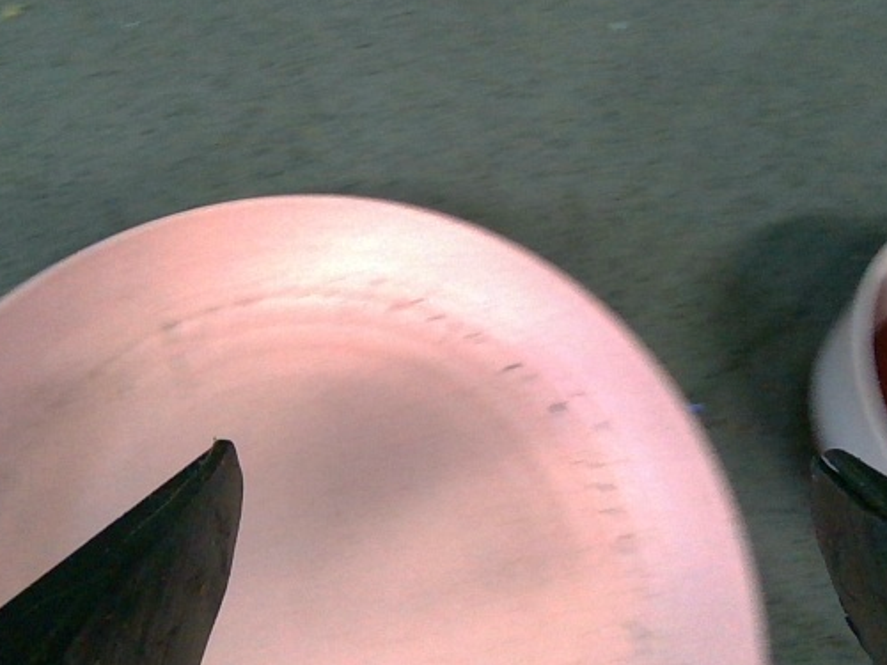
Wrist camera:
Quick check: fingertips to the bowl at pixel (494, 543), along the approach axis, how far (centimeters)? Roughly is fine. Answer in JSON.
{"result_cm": 6}
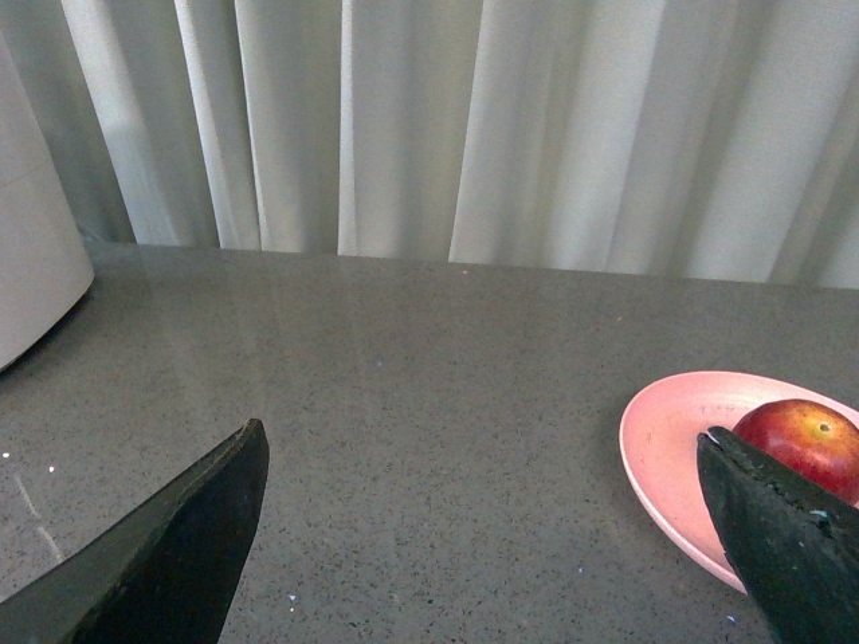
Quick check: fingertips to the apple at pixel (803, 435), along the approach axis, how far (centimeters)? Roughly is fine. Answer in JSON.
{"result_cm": 19}
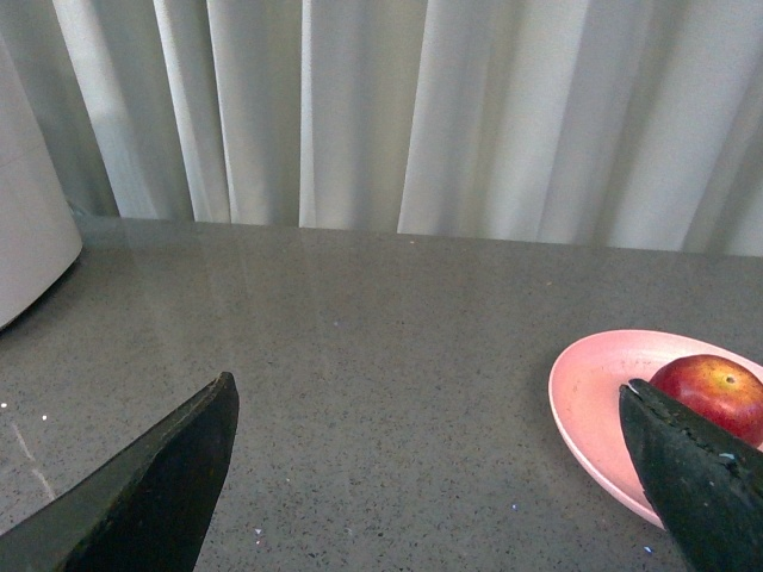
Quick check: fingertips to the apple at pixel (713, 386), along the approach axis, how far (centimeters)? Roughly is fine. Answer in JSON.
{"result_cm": 19}
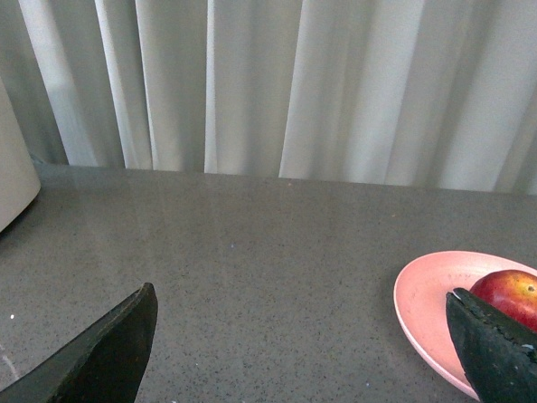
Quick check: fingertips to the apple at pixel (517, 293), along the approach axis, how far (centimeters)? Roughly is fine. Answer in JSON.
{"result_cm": 19}
